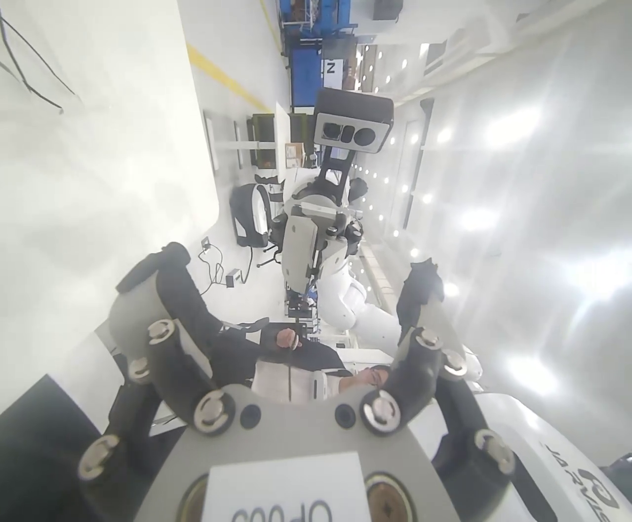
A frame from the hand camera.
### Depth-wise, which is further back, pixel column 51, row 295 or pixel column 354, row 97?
Pixel column 51, row 295

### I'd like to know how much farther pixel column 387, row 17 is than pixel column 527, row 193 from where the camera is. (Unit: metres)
0.67 metres

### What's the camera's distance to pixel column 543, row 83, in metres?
3.45 metres

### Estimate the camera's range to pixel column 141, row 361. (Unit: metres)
0.07 metres

